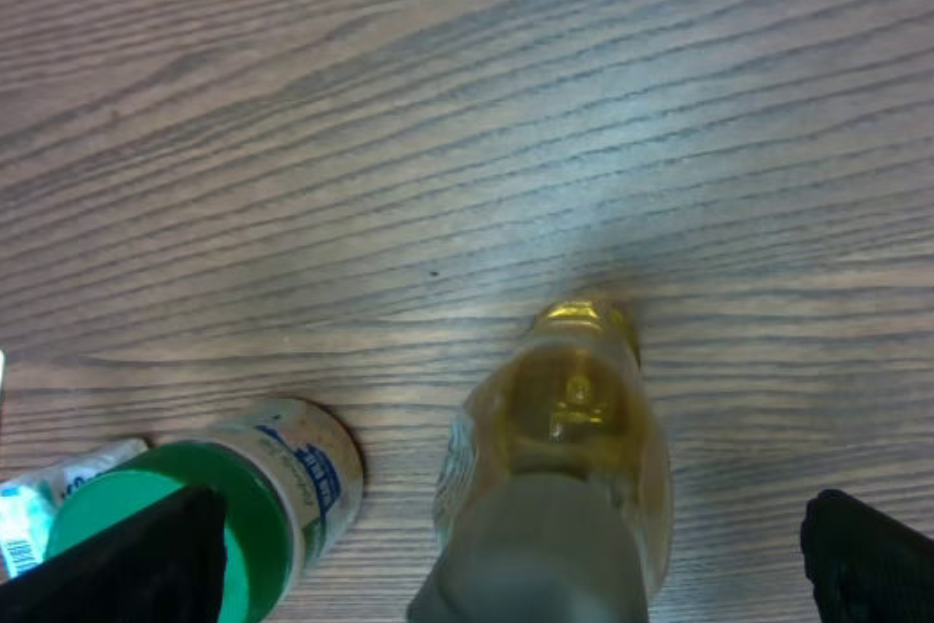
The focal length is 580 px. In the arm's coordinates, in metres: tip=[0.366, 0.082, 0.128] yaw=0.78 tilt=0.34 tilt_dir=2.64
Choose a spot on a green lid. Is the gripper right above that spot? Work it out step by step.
Green lid: pixel (180, 465)
Spot straight below the gripper: (565, 359)
Error right in the picture: about -0.109 m
Error up in the picture: about -0.020 m
Picture right, in the arm's axes = (cos(yaw), sin(yaw)) = (cos(0.78), sin(0.78)) = (0.711, 0.703)
Picture up, in the arm's axes = (-sin(yaw), cos(yaw)) = (-0.703, 0.711)
Move = error right * picture right + error up * picture up = -0.109 * (0.711, 0.703) + (-0.020) * (-0.703, 0.711) = (-0.063, -0.091) m
Target = tip + move = (0.366, 0.082) + (-0.063, -0.091) = (0.303, -0.009) m
Distance to move = sqrt((-0.063)^2 + (-0.091)^2) = 0.111 m
Lined up (within 0.02 m)? 0.111 >= 0.02, so no
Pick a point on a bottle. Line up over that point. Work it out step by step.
Bottle: pixel (274, 458)
Spot straight below the gripper: (565, 359)
Error right in the picture: about -0.095 m
Error up in the picture: about -0.026 m
Picture right, in the arm's axes = (cos(yaw), sin(yaw)) = (cos(0.78), sin(0.78)) = (0.711, 0.703)
Picture up, in the arm's axes = (-sin(yaw), cos(yaw)) = (-0.703, 0.711)
Move = error right * picture right + error up * picture up = -0.095 * (0.711, 0.703) + (-0.026) * (-0.703, 0.711) = (-0.049, -0.085) m
Target = tip + move = (0.366, 0.082) + (-0.049, -0.085) = (0.317, -0.003) m
Distance to move = sqrt((-0.049)^2 + (-0.085)^2) = 0.098 m
Lined up to begin with (within 0.02 m)? 0.098 >= 0.02, so no
